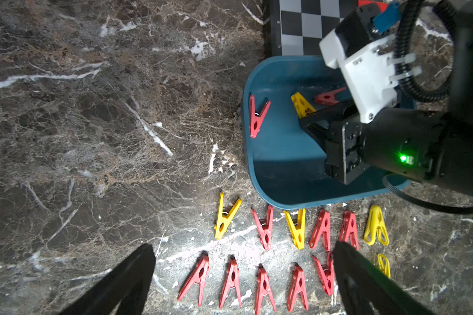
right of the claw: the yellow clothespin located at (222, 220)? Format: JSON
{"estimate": false}
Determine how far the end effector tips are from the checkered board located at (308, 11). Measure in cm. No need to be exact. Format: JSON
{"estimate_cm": 30}
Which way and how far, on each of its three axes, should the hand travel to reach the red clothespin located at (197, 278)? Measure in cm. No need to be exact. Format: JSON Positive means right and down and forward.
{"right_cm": -6, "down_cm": 16, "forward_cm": 8}
